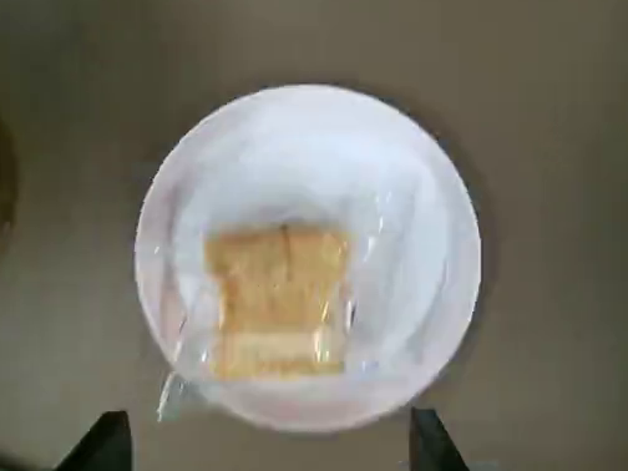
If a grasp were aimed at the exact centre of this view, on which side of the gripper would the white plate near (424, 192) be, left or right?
right

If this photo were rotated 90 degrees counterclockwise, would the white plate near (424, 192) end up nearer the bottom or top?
top

